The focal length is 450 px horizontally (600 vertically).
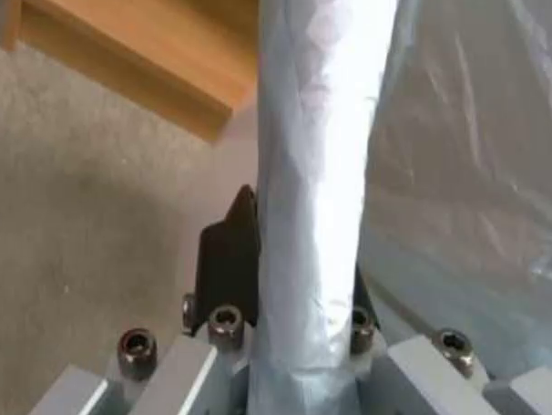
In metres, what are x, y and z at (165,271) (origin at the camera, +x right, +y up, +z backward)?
(-0.111, -0.048, -0.438)

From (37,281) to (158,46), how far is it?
0.20 m

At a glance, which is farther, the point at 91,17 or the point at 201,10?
the point at 201,10

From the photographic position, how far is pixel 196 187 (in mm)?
493

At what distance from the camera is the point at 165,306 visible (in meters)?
0.43

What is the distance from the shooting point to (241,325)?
4.03 inches

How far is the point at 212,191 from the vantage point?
0.51 metres

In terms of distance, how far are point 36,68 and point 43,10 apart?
0.179 feet

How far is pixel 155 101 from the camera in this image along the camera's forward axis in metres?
0.48

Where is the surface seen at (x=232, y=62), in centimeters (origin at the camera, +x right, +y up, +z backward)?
(-4.9, 12.2, -49.7)

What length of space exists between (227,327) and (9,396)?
1.017ft

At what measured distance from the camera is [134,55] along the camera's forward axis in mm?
422

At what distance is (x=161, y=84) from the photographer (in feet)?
1.51

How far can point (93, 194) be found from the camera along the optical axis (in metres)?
0.42

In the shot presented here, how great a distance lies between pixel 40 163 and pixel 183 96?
6.10 inches

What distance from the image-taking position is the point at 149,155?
1.542ft

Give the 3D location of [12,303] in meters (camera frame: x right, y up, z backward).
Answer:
(-0.218, -0.059, -0.345)

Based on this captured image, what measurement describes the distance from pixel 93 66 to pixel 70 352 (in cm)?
21.9

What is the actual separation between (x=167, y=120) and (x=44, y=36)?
0.468 feet
